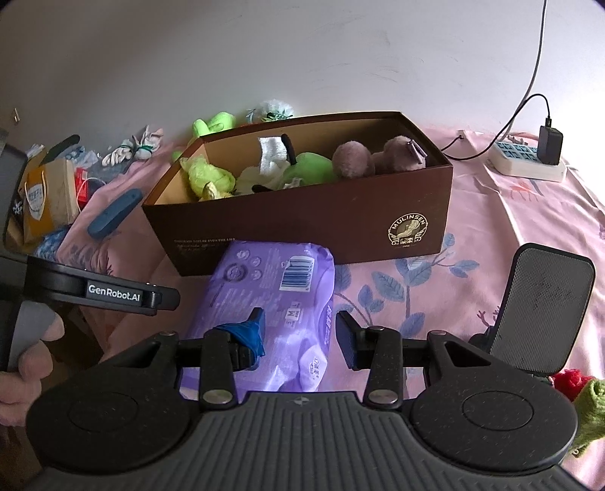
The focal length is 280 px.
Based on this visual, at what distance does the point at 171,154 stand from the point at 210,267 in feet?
1.70

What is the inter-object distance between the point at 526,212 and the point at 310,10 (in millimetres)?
592

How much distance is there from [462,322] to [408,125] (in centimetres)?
26.7

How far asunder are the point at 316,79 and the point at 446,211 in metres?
0.50

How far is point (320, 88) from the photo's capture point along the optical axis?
0.60 m

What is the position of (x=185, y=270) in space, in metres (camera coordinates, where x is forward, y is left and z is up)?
(0.326, 0.142, -0.032)

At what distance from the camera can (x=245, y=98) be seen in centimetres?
65.0

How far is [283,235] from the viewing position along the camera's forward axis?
0.867ft

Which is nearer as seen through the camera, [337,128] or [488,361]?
[488,361]

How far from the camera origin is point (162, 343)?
77mm

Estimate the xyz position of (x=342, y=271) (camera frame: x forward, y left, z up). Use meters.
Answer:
(0.302, -0.046, -0.029)

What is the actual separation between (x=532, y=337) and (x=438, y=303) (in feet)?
0.40

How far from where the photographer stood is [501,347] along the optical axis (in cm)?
14.0

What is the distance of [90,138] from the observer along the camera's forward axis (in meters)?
0.81

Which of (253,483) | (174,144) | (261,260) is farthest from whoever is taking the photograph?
(174,144)

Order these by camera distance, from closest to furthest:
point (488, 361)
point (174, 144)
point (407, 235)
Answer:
point (488, 361) < point (407, 235) < point (174, 144)

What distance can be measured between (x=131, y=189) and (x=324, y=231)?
0.51 meters

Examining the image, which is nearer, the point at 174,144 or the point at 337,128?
the point at 337,128

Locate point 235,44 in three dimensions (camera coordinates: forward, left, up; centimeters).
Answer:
(55.1, 16.1, 49.3)

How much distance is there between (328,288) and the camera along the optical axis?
0.23 meters

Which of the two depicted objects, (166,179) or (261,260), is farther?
(166,179)

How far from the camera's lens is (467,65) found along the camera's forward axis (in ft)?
1.53

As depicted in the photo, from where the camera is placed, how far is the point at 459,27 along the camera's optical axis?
0.41 m
